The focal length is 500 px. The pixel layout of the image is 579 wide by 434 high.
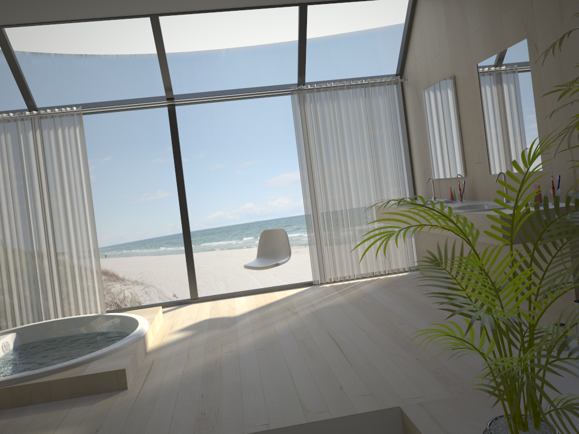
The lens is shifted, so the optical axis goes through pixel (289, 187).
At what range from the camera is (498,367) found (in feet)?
4.74

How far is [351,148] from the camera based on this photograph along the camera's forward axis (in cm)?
525

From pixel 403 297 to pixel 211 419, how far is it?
93.1 inches

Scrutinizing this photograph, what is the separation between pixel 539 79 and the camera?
3.16 metres

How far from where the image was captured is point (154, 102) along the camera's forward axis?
16.4 ft

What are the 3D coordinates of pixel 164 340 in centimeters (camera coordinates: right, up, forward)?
(-97, -120, 390)

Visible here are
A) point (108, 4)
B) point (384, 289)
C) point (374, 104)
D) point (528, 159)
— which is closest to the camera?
point (528, 159)

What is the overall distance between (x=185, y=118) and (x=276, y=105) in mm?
2813

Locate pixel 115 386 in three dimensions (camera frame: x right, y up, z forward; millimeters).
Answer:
(-1023, -1173, 2944)

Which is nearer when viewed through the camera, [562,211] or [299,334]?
[562,211]

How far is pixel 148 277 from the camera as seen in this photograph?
14.8 meters

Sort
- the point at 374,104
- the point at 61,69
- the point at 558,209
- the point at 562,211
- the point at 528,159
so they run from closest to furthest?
the point at 528,159 → the point at 558,209 → the point at 562,211 → the point at 374,104 → the point at 61,69

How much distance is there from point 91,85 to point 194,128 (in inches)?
124

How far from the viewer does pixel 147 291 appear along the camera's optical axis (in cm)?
1477

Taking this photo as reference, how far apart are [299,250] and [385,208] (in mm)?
10807

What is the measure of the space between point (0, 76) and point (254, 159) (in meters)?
7.18

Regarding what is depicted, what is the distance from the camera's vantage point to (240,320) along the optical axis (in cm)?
422

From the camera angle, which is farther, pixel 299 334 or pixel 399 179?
pixel 399 179

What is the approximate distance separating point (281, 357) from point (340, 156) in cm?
255

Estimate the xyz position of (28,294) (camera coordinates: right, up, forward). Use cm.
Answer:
(-254, -104, 487)

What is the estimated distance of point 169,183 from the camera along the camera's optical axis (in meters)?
15.1

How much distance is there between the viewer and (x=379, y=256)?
210 inches

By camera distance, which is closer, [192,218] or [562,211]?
[562,211]
